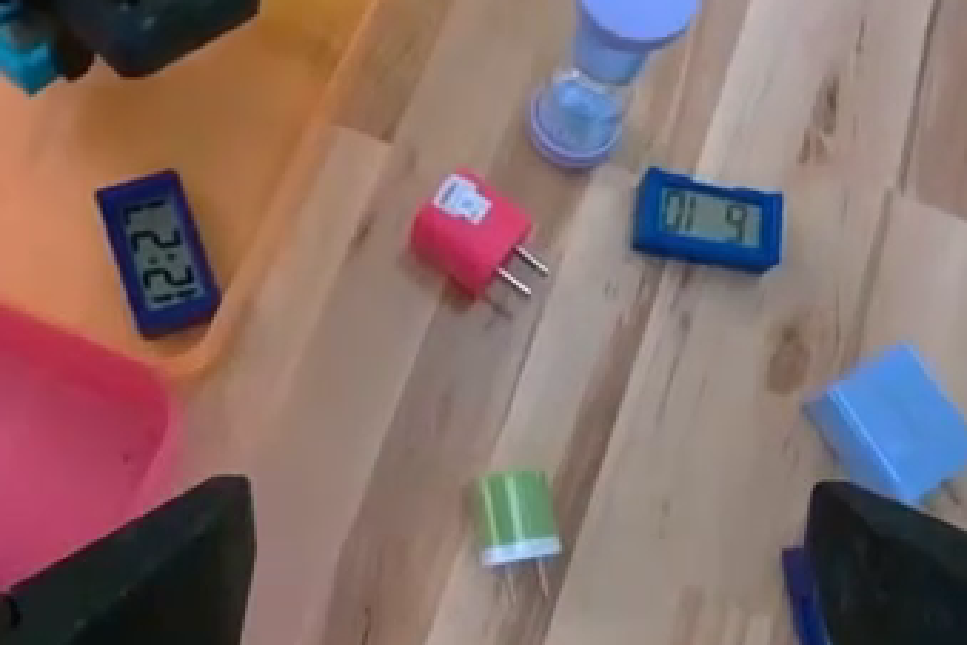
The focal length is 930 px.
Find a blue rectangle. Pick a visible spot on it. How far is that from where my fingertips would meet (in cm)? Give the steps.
Where the fingertips would meet: pixel (531, 538), depth ≈ 11.0 cm
Blue rectangle: pixel (126, 198), depth ≈ 37.1 cm
Ahead = object depth − fingertip depth = 37.1 − 11.0 = 26.1 cm
Right of the fingertips ≈ -13.8 cm
Down from the fingertips ≈ -9.1 cm
Straight-line distance = √(ahead² + right² + down²) = √(26.1² + (-13.8)² + (-9.1)²) = 30.9 cm
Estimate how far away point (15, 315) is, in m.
0.306
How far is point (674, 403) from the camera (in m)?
0.395
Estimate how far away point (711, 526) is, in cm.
38.5
